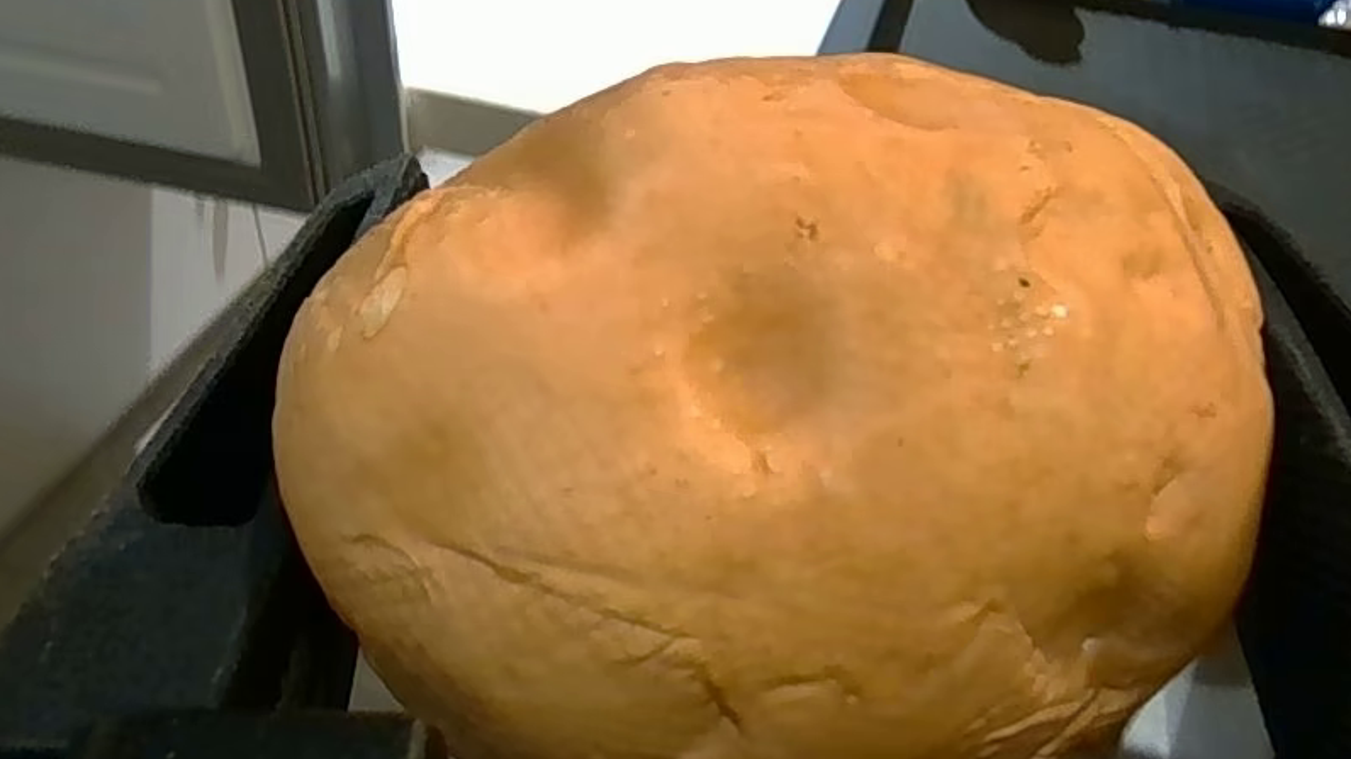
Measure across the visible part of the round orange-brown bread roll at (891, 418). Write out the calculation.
Real span ≈ 7.2 cm
Edge pixels: (281, 490), (1267, 374)
Span in pixels = √((1267 − 281)² + (490 − 374)²) = 993 px
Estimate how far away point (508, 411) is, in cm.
6.9
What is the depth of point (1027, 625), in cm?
7.1
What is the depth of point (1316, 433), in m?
0.08
